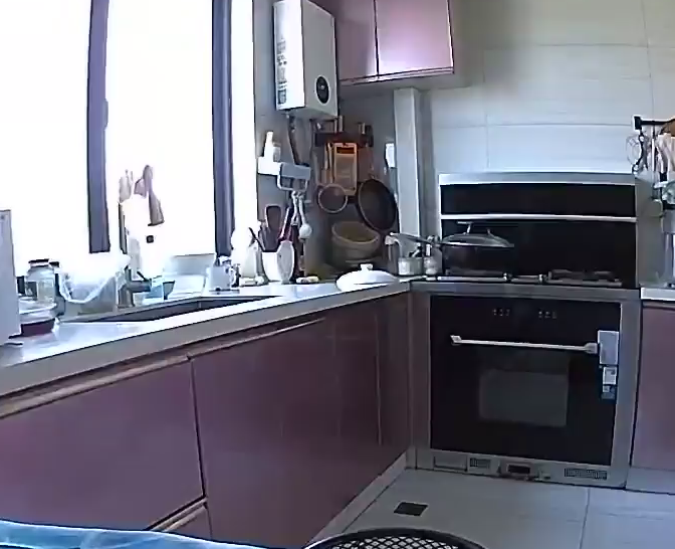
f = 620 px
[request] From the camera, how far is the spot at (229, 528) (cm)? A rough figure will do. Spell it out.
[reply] one hundred thirty-two centimetres
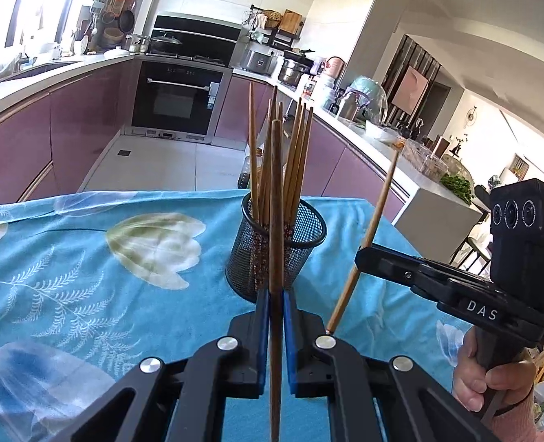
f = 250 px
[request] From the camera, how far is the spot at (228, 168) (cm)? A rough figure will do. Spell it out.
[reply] two hundred ten centimetres
